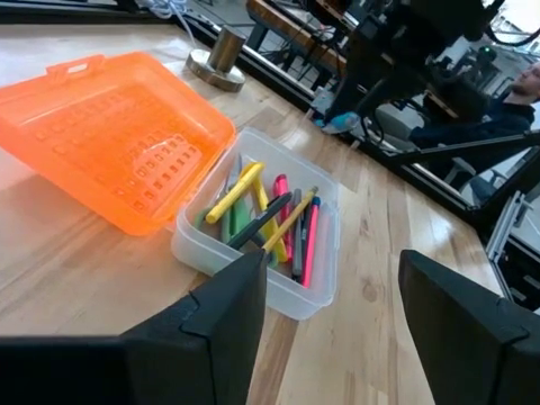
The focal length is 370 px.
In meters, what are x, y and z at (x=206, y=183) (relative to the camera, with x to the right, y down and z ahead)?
(-0.051, -0.015, 0.307)

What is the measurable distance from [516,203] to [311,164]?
47.9cm

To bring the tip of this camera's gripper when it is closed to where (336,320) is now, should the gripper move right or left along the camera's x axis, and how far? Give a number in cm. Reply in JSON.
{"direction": "right", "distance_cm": 3.8}

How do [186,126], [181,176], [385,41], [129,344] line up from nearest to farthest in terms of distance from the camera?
1. [129,344]
2. [385,41]
3. [181,176]
4. [186,126]

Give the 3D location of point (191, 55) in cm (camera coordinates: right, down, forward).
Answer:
(-11.9, -22.6, 57.6)

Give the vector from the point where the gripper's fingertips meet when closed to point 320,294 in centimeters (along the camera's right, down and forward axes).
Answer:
(2.0, 5.3, 18.2)

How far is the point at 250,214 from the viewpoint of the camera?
34.9 cm

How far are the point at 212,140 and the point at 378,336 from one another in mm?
275

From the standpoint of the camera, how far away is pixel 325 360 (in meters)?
0.273

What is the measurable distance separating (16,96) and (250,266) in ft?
0.822

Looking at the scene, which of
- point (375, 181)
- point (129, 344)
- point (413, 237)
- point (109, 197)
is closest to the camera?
point (129, 344)

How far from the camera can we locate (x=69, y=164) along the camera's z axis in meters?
0.246

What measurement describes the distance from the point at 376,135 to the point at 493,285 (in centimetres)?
35.7

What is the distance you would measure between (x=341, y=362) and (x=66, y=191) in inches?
9.20

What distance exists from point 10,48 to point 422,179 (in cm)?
66.5

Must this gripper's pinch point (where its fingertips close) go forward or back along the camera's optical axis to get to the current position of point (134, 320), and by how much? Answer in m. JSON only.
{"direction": "forward", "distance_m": 0.120}

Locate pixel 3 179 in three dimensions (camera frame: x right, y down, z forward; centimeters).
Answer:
(-17.8, -1.5, 26.1)

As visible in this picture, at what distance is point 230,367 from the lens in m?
0.070

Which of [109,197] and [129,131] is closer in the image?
[109,197]

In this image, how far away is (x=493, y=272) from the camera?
58.2cm

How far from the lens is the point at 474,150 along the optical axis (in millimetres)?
667

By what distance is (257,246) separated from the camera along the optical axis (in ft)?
1.074

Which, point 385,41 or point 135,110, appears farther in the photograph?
point 135,110

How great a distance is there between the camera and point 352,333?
310 millimetres

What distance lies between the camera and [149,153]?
1.147ft

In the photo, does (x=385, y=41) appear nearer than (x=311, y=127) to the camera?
Yes

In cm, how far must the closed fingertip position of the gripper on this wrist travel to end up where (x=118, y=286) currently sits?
17.9
